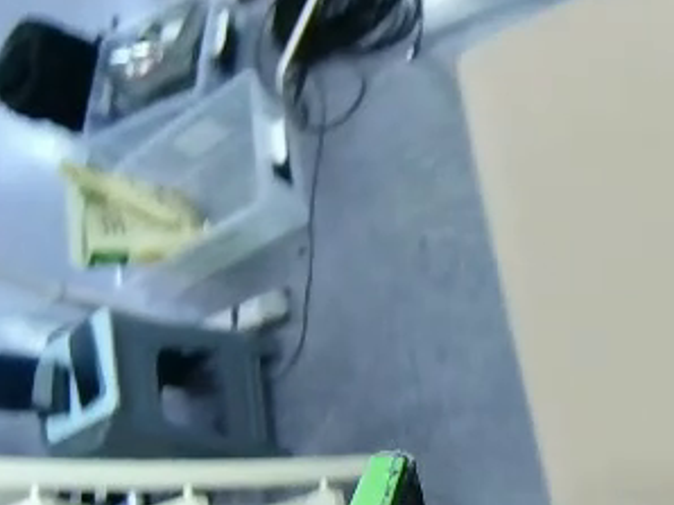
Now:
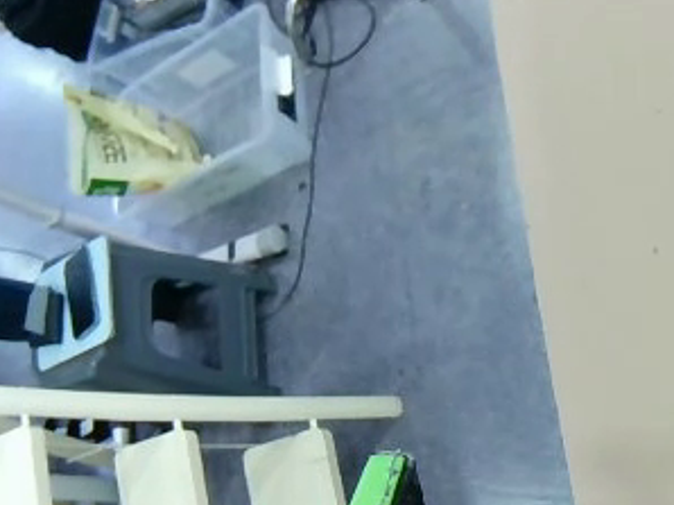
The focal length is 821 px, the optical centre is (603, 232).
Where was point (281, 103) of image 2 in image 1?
[276, 169]
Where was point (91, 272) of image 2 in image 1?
[95, 343]
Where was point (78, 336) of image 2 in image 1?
[85, 406]
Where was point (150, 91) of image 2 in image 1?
[146, 163]
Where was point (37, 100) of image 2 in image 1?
[36, 173]
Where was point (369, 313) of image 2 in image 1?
[374, 376]
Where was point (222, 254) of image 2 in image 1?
[226, 320]
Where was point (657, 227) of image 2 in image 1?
[643, 290]
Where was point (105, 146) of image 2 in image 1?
[104, 218]
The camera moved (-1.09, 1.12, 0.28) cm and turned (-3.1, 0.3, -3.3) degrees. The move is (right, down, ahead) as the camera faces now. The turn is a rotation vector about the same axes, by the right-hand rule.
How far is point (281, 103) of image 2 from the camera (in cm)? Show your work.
In image 1: (276, 169)
Lens distortion: too large to triangulate
Estimated depth ≈ 173.4 cm
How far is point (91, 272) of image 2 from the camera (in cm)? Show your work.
In image 1: (95, 343)
Lens distortion: too large to triangulate
Estimated depth ≈ 129.6 cm
